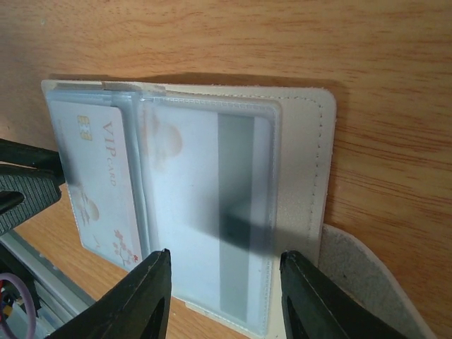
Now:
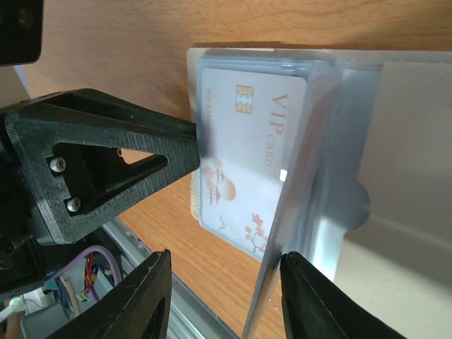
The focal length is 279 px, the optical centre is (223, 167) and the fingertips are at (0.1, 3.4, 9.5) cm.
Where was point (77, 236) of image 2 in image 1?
out of view
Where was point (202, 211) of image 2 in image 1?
[80, 233]
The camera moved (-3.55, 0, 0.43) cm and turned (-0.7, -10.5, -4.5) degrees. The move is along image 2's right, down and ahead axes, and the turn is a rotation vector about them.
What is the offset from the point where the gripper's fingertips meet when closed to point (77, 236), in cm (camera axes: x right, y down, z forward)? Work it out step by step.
In image 1: out of view, so can't triangulate
Estimated depth: about 13.4 cm
Right of the camera = (x - centre x) * depth / focal length = (77 - 223) * 13.4 / 279 = -7.0 cm
Down from the camera = (y - centre y) * depth / focal length = (236 - 167) * 13.4 / 279 = 3.3 cm
From the fingertips = (right, down, depth) - fingertips = (-7.0, 3.3, 13.4) - (0.1, 3.4, 9.5) = (-7.1, -0.1, 3.9) cm
If I closed now, would that point be between the fingertips? no
